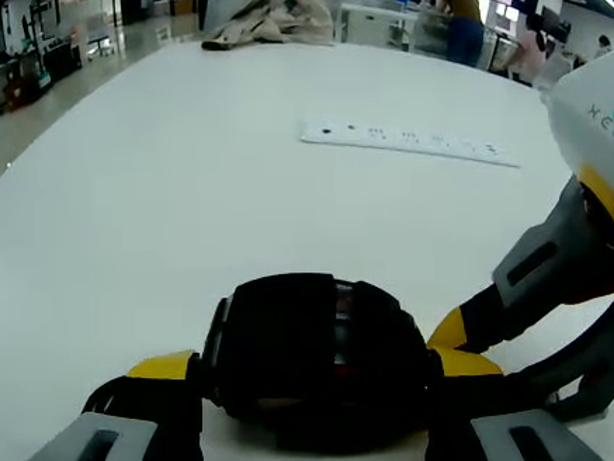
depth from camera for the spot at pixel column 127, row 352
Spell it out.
One hundred fifty millimetres.
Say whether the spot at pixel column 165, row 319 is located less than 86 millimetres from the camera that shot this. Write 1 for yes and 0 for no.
0
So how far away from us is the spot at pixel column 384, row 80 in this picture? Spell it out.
Five hundred two millimetres.
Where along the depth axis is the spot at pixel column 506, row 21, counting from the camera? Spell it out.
Two thousand one hundred eighty-eight millimetres.
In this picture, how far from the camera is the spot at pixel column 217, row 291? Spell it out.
One hundred eighty-seven millimetres.
